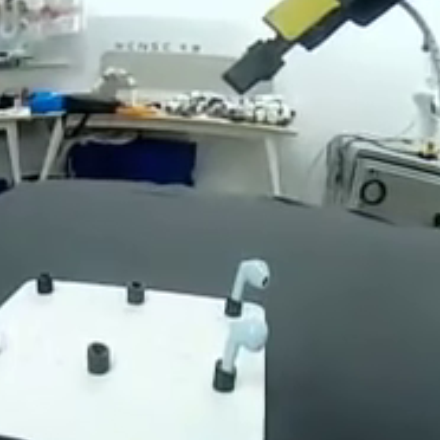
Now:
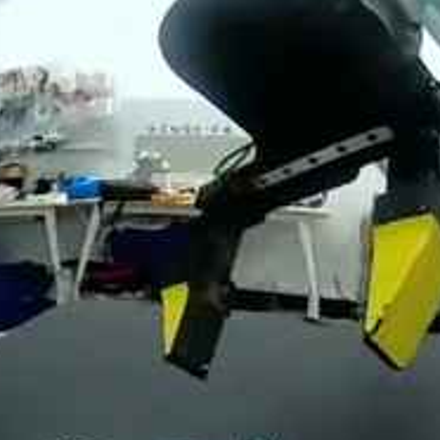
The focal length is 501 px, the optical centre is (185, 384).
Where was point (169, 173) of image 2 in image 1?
[134, 89]
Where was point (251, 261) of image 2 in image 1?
[215, 177]
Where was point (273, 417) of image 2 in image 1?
hidden
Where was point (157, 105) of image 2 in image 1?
[126, 22]
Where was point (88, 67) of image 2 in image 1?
out of view
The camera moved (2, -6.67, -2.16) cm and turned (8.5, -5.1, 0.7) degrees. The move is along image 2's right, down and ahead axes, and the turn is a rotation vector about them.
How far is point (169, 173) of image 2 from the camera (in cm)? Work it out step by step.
Same point in image 1: (134, 89)
Lens distortion: too large to triangulate
Depth ~ 288.1 cm
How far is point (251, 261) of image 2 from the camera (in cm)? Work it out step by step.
Same point in image 1: (215, 177)
Lens distortion: too large to triangulate
Depth ~ 296.1 cm
